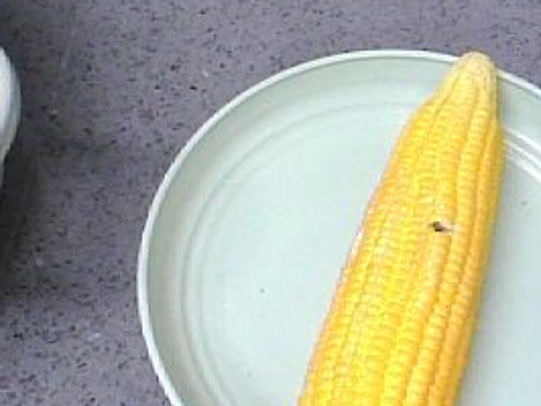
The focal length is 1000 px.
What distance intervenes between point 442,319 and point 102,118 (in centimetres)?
17.9

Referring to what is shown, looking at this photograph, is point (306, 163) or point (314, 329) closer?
point (314, 329)

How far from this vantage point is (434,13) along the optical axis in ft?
1.511

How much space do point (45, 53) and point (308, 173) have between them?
13.4 cm

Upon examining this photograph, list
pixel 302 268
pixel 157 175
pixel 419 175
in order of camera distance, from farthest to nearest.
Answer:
pixel 157 175 > pixel 302 268 > pixel 419 175

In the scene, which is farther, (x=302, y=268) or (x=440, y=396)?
(x=302, y=268)

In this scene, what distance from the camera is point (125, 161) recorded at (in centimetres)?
42.4

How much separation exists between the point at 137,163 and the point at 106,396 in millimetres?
100

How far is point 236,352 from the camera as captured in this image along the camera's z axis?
0.372m

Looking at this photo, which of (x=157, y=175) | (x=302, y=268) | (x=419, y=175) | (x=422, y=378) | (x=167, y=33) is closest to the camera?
(x=422, y=378)

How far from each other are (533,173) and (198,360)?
0.151 m

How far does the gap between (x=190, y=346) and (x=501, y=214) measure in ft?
0.434

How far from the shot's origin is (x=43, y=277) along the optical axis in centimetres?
39.8

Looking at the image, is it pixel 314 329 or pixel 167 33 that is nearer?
pixel 314 329

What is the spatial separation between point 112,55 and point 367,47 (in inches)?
4.43

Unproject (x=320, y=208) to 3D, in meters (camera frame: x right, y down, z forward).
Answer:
(0.020, 0.002, 0.401)

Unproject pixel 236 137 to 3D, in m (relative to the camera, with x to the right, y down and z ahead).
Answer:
(-0.013, -0.026, 0.403)

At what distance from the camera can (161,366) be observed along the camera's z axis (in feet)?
1.149

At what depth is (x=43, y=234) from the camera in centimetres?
40.7

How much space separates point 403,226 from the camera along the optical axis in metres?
0.351

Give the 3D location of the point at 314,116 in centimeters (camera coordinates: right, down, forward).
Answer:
(1.8, -3.5, 41.1)

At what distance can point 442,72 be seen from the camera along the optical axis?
0.413 meters

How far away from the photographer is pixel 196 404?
35.0cm
